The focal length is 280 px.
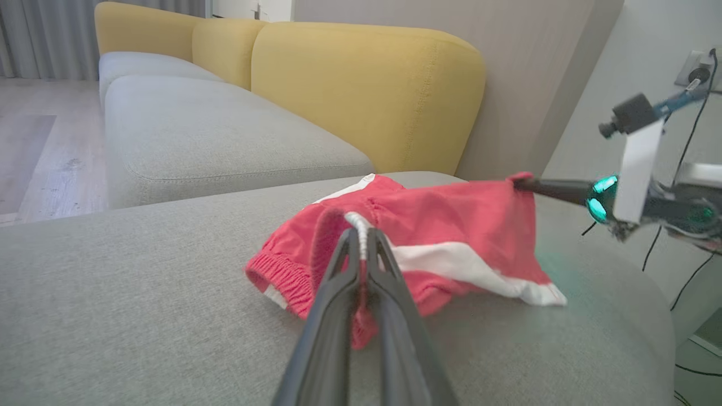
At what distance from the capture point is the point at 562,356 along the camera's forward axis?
0.226 meters

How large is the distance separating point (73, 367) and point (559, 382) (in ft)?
1.038

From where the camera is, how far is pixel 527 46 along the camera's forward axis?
748mm

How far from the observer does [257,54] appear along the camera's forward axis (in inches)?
51.98

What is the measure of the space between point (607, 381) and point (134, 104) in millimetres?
1056

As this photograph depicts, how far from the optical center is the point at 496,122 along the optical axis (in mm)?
842

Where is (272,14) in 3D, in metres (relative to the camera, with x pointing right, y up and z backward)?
(-0.578, 1.308, -1.747)

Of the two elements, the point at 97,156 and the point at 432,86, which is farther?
the point at 97,156

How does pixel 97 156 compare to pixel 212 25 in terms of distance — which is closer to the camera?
pixel 97 156

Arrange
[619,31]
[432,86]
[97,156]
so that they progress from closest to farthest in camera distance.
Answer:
[432,86]
[619,31]
[97,156]

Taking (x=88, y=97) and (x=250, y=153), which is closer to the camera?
(x=250, y=153)

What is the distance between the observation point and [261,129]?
0.660 m

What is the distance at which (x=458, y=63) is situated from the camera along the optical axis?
0.695 meters

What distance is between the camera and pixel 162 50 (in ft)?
6.649

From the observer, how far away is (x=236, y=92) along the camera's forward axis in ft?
3.578

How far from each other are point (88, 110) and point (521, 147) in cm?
242.8

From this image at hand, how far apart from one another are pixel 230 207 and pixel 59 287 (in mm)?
159

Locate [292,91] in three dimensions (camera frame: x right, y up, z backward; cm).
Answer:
(-28.0, 50.6, -111.7)

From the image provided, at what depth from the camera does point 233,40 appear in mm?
1483

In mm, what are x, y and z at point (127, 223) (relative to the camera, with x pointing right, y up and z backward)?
(-223, -8, -255)

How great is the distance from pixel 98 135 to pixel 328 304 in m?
1.926

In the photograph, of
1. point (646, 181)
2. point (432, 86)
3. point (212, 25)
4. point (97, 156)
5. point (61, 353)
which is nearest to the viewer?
point (61, 353)

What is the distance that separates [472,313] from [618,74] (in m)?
1.037
